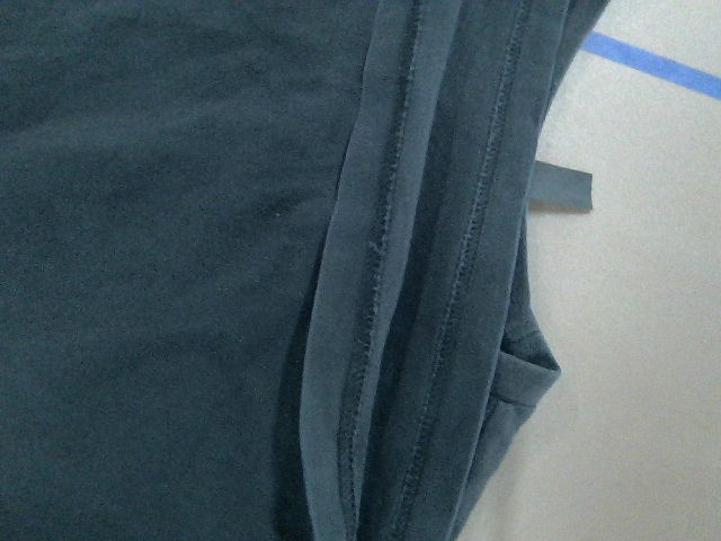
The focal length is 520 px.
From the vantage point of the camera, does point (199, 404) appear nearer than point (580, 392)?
Yes

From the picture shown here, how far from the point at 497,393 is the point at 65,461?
0.15m

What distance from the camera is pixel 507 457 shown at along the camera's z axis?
19.9cm

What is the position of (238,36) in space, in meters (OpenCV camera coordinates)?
(-0.047, -0.089, 0.200)

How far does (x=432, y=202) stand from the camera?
20.1 cm

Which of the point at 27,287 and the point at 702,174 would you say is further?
the point at 702,174

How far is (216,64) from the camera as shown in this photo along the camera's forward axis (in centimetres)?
19.7

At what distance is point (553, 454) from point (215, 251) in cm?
15.0

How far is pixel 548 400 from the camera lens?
0.20 metres

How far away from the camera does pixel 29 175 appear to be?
183mm

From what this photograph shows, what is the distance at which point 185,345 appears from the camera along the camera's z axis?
18.4 centimetres

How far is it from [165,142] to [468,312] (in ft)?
0.42

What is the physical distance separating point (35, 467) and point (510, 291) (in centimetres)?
17.6

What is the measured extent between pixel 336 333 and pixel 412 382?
0.111 feet

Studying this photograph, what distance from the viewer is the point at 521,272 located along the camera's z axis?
20.3 centimetres

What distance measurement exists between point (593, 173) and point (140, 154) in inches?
7.07

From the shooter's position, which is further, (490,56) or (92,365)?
(490,56)

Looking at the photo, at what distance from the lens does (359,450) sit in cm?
18.6

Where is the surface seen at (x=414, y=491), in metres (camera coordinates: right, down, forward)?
(0.018, 0.079, 0.185)

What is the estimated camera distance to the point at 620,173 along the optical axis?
0.22m

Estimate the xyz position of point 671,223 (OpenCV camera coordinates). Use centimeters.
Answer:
(13.1, -1.9, 21.9)
